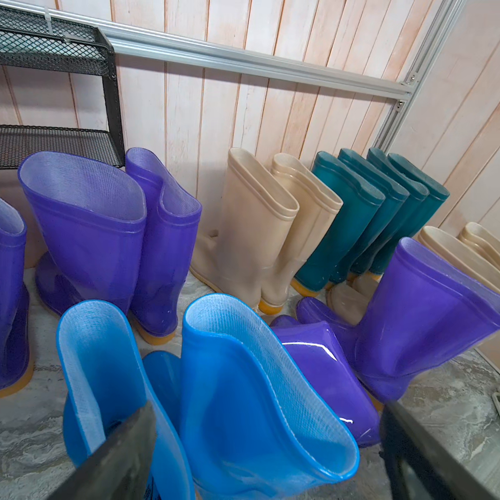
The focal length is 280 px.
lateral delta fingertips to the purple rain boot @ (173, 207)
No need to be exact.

left by 11cm

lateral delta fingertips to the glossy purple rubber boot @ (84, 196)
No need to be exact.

left by 19cm

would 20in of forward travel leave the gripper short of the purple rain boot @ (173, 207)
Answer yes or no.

no

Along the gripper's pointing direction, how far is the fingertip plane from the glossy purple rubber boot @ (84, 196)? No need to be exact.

around 23cm

